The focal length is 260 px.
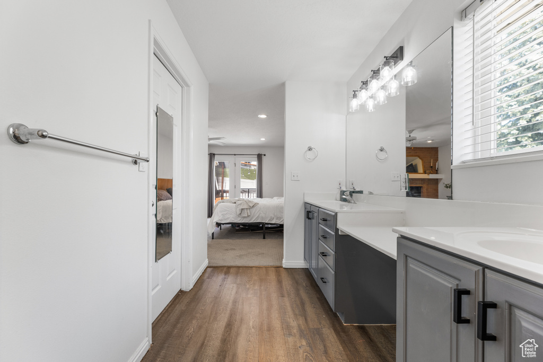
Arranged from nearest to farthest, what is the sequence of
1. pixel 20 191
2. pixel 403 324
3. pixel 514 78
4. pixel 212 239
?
pixel 20 191, pixel 403 324, pixel 514 78, pixel 212 239

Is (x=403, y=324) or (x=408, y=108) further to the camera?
(x=408, y=108)

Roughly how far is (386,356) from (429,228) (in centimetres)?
99

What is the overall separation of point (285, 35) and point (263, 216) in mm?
3673

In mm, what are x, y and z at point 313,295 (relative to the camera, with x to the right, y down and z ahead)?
(399, 1085, 2477)

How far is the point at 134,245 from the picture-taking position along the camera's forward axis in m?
1.46

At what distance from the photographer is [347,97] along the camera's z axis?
3.39 metres

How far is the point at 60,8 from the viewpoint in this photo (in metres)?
0.92

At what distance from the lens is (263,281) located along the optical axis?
2.83 meters

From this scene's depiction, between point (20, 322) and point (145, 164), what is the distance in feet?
3.16

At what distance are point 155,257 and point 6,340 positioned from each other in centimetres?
124

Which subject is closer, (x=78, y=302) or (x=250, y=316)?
(x=78, y=302)

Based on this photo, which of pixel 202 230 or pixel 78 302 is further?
pixel 202 230

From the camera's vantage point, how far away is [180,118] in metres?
2.54

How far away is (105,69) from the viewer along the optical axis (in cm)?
118

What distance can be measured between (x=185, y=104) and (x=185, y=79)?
0.25 m

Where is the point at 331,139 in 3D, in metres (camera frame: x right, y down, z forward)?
(0.78, -0.53, 3.38)

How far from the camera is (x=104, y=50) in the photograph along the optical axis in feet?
3.83

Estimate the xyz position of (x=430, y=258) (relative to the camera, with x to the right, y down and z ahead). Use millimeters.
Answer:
(516, 253, 849)

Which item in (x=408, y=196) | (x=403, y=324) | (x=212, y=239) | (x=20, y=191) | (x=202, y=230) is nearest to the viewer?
(x=20, y=191)

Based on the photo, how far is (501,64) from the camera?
1.29 m

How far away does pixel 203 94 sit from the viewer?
315 centimetres

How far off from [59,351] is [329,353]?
4.49ft
